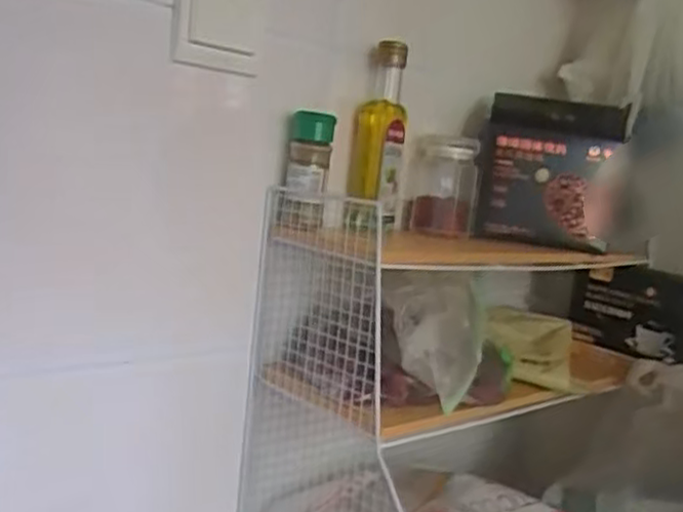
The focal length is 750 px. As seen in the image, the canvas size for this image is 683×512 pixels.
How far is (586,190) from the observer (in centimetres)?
79.7

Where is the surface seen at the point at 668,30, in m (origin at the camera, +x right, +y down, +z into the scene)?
(0.375, -0.259, 0.852)

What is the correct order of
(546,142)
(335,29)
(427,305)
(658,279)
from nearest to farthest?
(427,305) < (335,29) < (546,142) < (658,279)

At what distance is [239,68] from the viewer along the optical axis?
0.672 meters

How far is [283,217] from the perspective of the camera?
27.36 inches

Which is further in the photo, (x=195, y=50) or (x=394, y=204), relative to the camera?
(x=394, y=204)

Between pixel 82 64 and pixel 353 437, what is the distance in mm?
442

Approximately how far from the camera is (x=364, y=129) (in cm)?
76.6

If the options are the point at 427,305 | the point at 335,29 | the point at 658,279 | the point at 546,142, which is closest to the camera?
the point at 427,305

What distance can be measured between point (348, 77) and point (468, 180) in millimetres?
167

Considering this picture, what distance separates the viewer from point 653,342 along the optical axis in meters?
0.862

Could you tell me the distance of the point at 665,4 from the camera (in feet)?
2.792

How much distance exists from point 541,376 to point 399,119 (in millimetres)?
296

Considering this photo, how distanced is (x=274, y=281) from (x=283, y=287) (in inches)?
0.42

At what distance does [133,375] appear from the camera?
64.6 centimetres

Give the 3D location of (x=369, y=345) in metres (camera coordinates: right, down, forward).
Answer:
(0.023, 0.073, 0.617)

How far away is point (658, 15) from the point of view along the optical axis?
854mm

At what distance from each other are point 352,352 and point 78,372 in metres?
0.224

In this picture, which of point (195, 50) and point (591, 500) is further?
point (591, 500)

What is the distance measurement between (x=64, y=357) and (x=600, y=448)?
0.585m

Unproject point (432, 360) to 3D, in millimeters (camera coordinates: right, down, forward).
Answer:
(73, 85, 610)

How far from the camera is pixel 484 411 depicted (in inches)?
26.58

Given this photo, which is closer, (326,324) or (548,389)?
(326,324)
